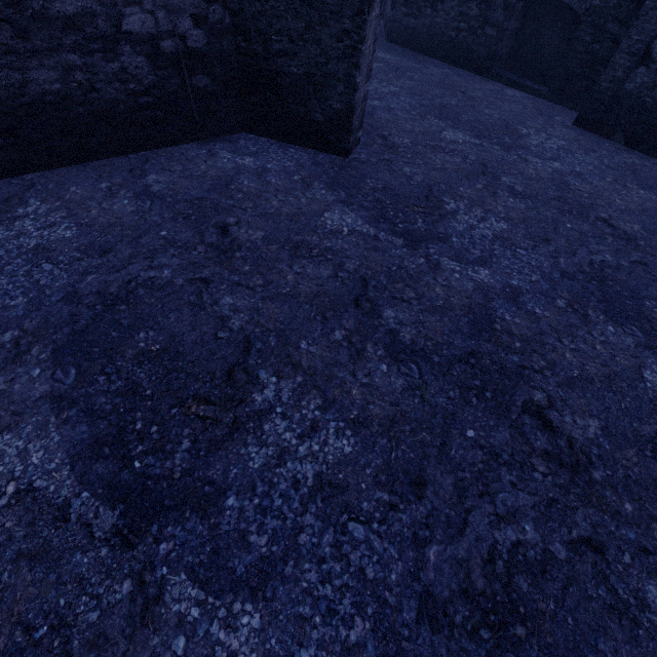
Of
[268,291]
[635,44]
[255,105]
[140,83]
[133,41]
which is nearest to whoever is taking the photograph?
[268,291]

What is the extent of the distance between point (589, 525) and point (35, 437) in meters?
3.43

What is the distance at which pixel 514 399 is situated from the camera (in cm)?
248

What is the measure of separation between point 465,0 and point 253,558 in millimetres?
10915

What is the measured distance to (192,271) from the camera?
3037 mm

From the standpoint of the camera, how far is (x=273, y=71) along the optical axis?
13.8 feet

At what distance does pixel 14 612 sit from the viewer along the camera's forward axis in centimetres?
155

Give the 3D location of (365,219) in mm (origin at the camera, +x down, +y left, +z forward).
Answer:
(-1261, -432, 3789)

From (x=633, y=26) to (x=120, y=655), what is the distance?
9.28 metres

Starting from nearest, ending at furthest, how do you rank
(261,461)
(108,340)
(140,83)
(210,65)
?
(261,461)
(108,340)
(140,83)
(210,65)

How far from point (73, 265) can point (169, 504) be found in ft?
7.77

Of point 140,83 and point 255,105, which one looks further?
point 255,105

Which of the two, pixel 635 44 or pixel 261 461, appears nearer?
pixel 261 461

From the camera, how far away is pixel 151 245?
10.5 ft

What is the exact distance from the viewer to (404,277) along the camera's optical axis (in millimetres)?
3225

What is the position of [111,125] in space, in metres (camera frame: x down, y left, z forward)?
(-2.43, 2.61, 3.95)

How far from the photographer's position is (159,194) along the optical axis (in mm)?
3756

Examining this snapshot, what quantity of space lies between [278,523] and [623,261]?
4.45 m

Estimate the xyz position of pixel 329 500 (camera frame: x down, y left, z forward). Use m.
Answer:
(1.02, 0.00, 1.95)

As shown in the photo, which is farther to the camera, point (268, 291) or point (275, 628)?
point (268, 291)

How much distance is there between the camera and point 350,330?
2.76 m

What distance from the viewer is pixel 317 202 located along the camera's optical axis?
12.9ft

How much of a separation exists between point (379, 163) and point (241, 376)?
377 cm
